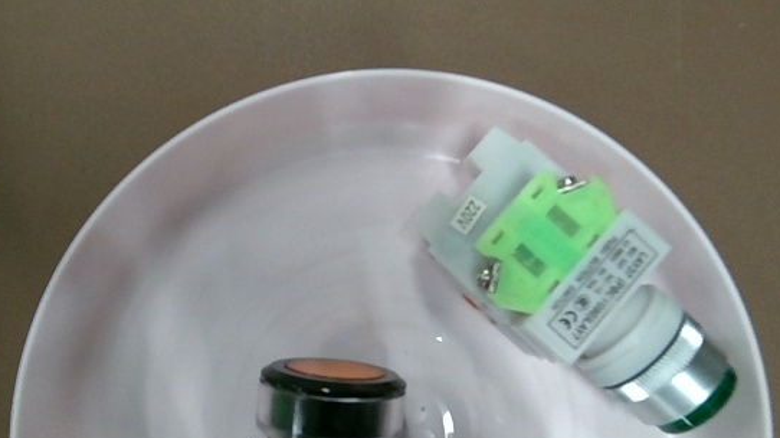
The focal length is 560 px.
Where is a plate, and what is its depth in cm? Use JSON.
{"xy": [259, 244], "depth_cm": 14.8}
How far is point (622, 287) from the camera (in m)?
0.12
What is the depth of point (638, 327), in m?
0.13
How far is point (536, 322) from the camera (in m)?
0.13
